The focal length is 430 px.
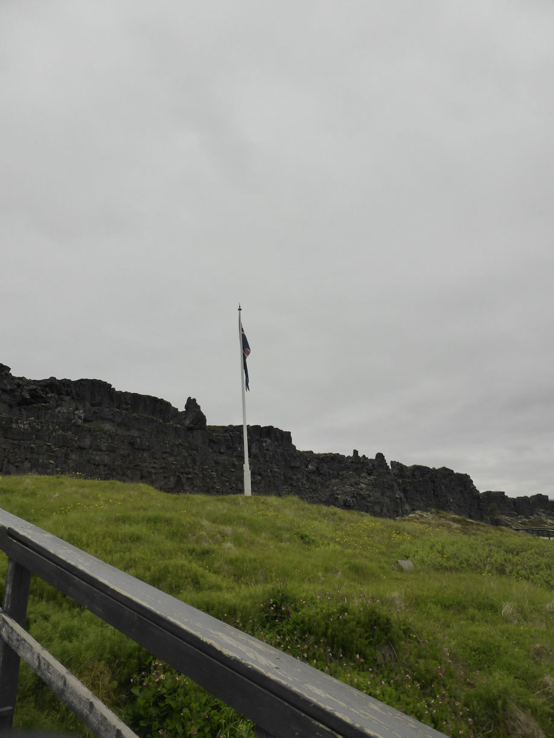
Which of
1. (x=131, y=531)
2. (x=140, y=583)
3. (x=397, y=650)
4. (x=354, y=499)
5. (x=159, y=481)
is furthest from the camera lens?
(x=354, y=499)

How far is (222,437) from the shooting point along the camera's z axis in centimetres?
4231

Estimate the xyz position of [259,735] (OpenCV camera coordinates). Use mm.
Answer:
(-51, 1042, 1229)

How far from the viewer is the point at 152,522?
11289 millimetres

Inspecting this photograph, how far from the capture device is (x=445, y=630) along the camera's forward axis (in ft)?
20.2

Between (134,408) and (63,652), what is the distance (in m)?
32.9

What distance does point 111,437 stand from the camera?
3266 centimetres

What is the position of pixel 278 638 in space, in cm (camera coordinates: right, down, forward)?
(2, 333, 534)

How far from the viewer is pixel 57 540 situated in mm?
2455

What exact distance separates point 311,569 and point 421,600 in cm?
229

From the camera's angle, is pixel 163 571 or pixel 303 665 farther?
pixel 163 571

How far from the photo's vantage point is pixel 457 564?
11.7 m

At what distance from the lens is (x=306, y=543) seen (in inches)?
496

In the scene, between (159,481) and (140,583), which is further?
(159,481)

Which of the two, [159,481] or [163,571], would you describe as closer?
[163,571]

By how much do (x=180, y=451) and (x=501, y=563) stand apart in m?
29.5

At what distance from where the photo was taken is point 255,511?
54.4ft

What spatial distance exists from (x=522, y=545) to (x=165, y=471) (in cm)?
2753

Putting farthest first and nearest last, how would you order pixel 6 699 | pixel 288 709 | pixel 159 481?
1. pixel 159 481
2. pixel 6 699
3. pixel 288 709

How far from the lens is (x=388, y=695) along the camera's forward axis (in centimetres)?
436

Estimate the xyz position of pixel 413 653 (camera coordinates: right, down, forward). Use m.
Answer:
(1.69, 3.54, 5.36)

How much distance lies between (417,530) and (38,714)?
1878 cm

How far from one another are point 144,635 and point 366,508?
53.9 m
